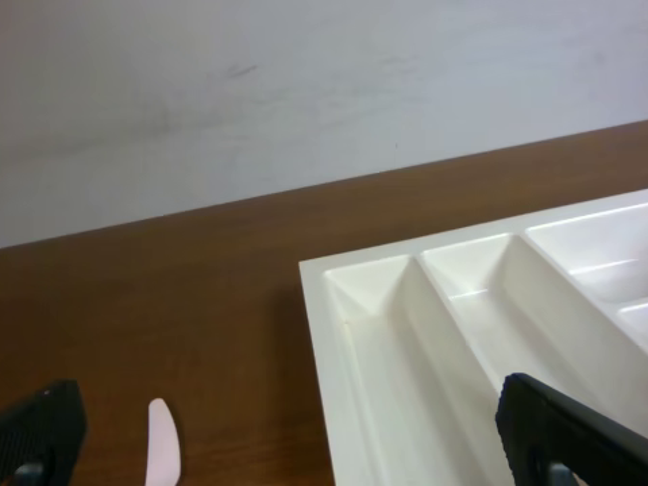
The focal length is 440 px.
Q1. how far is the hand from the tray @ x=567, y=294 at the finger tips
[metres]
A1. 0.26 m

